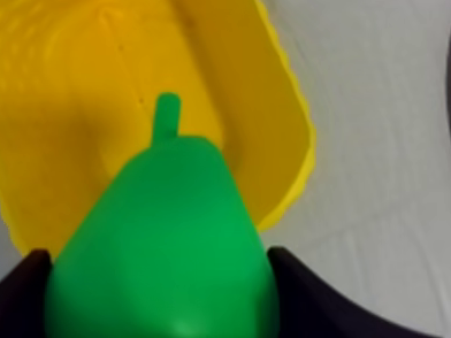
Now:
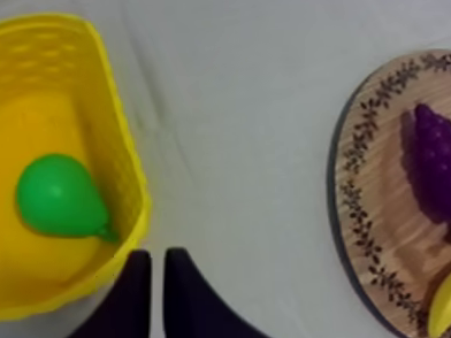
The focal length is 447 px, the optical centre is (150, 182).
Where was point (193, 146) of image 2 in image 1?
[311, 43]
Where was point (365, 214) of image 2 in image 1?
out of view
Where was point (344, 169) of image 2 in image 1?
out of view
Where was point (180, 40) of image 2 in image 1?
out of view
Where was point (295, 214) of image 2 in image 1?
[417, 121]
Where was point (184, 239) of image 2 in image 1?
hidden
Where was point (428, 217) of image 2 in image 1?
out of view
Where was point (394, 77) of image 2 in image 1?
out of view
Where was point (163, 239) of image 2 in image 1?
hidden
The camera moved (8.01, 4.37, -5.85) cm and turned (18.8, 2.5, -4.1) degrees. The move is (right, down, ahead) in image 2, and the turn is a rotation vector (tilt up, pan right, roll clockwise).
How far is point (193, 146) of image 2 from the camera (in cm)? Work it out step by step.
Match in image 1: (311, 43)
Lens distortion: too large to triangulate
Depth by eye ~ 42.0 cm
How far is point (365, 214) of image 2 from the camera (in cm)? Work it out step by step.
Match in image 1: out of view, so can't triangulate
Depth by eye ~ 37.4 cm
